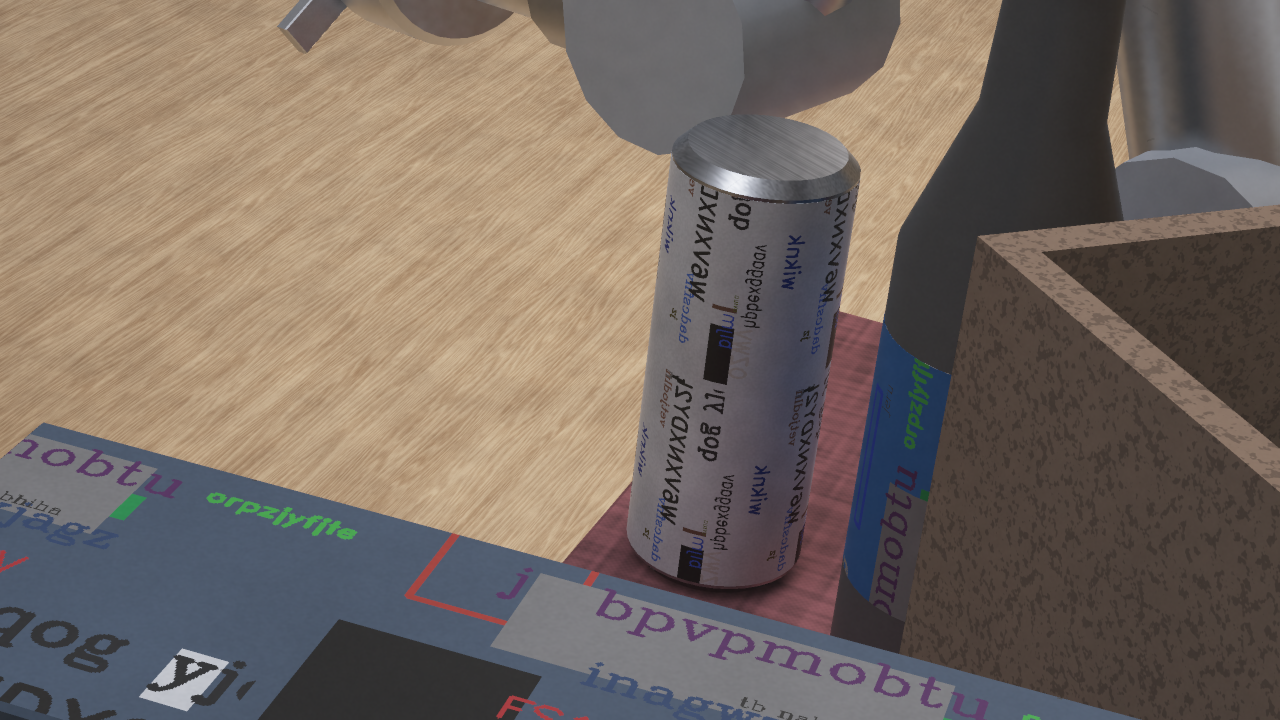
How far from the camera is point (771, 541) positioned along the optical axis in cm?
70.9

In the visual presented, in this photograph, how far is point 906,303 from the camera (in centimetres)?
61.2

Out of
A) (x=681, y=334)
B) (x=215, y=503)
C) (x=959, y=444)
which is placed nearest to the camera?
(x=215, y=503)

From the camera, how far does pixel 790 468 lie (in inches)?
27.52

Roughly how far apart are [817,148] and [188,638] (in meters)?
0.403

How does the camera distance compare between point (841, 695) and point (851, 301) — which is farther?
point (851, 301)

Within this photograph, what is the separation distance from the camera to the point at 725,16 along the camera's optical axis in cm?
69.7

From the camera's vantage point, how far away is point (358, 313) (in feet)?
7.022

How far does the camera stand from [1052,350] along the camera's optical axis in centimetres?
41.0

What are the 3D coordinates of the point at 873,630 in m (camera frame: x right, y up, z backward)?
(0.063, -0.072, -0.650)

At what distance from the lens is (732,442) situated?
68.8cm

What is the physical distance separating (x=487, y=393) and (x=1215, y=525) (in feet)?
5.507

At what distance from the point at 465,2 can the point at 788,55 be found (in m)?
0.178

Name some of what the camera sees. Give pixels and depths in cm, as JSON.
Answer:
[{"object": "can", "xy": [740, 349], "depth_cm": 67.4}]

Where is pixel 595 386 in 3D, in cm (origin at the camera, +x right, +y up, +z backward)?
(-3.8, -2.3, -206.8)

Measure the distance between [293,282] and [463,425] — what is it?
0.282 meters

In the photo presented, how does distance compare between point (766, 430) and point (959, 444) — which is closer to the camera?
point (959, 444)

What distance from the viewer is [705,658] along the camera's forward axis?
0.305 meters
